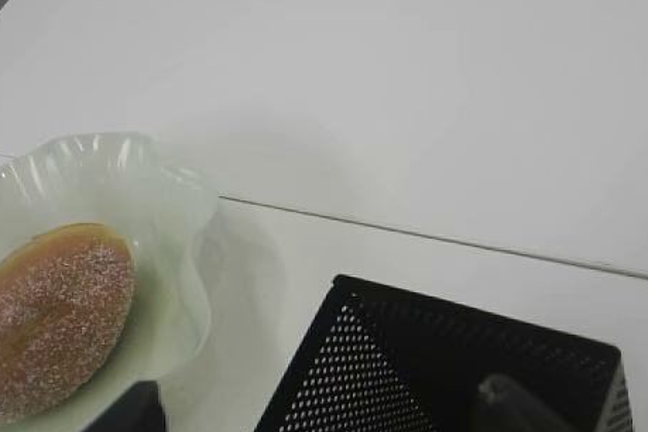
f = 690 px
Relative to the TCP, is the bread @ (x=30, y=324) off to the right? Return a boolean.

False

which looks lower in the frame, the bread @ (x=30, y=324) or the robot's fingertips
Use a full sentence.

The robot's fingertips are lower in the frame.

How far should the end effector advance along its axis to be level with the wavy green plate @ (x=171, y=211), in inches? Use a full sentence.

The remaining forward travel before the fingers are even with the wavy green plate @ (x=171, y=211) is 8.8 in.

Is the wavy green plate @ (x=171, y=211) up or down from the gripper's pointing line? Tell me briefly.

It's down.

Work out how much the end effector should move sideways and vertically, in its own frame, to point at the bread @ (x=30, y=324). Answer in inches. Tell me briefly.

Shift 4.8 in to the left and 3.2 in down.

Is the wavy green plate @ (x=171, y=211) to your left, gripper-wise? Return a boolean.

True

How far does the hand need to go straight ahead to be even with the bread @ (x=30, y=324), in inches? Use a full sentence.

The gripper's remaining advance to be level with the bread @ (x=30, y=324) is 6.5 in.

